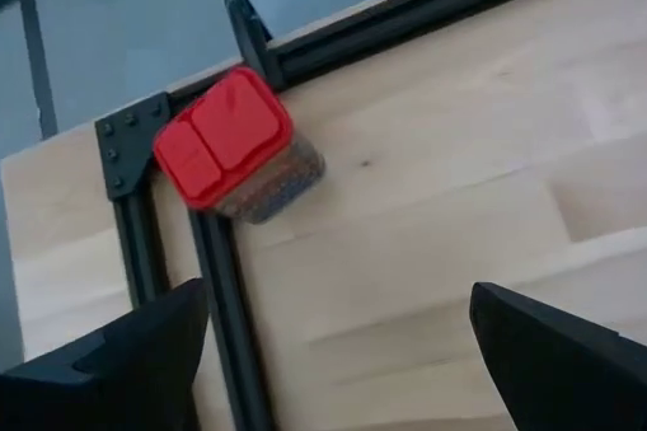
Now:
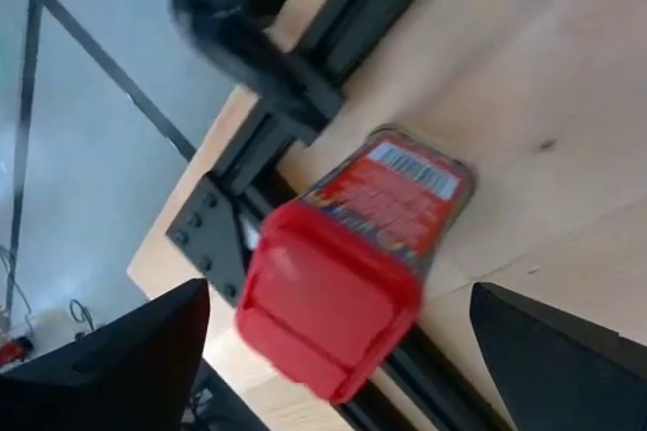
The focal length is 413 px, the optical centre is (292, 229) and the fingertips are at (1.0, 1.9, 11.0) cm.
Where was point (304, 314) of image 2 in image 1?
[219, 126]
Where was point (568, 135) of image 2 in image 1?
[386, 158]
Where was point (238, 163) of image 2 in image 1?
[193, 98]
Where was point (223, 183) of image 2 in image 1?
[174, 105]
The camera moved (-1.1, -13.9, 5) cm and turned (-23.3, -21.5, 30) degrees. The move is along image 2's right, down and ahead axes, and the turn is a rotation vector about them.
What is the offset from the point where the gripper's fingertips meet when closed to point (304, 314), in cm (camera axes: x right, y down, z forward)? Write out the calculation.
Same point in image 1: (219, 126)
Lens distortion: small
Without the rotation = (219, 126) rotated by (23.3, 21.5, -30) degrees = (273, -52)
Parallax in y = -52 - 314 = -366 px
Pixels from centre = -52 - 229 = -281 px
Depth = (focal length × move down - pixels from centre × move ahead) / parallax = (413 × (-13.9) - (-281) × 5) / (-366) = (-5740.7 - (-1405)) / (-366) = -4335.7 / (-366) = 11.8 cm
Right of the camera = (x - centre x) × depth / focal length = (304 - 292) × 11.8 / 413 = 0.3 cm
Down from the camera = (y - centre y) × depth / focal length = (314 - 229) × 11.8 / 413 = 2.4 cm
Offset = (right, down, depth) - fingertips = (0.3, 2.4, 11.8) - (1.0, 1.9, 11.0) = (-0.7, 0.5, 0.8) cm
Between the fingers? maybe
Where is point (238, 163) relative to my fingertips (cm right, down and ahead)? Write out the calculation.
Same point in image 1: (193, 98)
Lens distortion: small
Without the rotation = (193, 98) rotated by (23.3, 21.5, -30) degrees = (232, -63)
Parallax in y = -63 - 163 = -226 px
Pixels from centre = -63 - 229 = -292 px
Depth = (focal length × move down - pixels from centre × move ahead) / parallax = (413 × (-13.9) - (-292) × 5) / (-226) = (-5740.7 - (-1460)) / (-226) = -4280.7 / (-226) = 18.9 cm
Right of the camera = (x - centre x) × depth / focal length = (238 - 292) × 18.9 / 413 = -2.5 cm
Down from the camera = (y - centre y) × depth / focal length = (163 - 229) × 18.9 / 413 = -3.0 cm
Offset = (right, down, depth) - fingertips = (-2.5, -3.0, 18.9) - (1.0, 1.9, 11.0) = (-3.5, -4.9, 7.9) cm
Between the fingers? no
